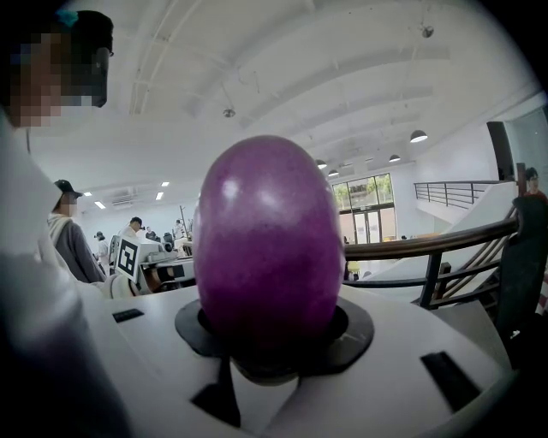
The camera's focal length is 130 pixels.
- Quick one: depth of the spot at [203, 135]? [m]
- Close to 2.999m.
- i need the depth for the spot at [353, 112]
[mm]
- About 3232mm.
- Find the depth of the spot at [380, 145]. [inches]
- 185.4in, roughly.
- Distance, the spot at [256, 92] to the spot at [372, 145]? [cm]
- 568.3cm or so.
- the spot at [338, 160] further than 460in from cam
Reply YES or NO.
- NO.
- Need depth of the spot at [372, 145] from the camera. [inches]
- It's 192.3in away.
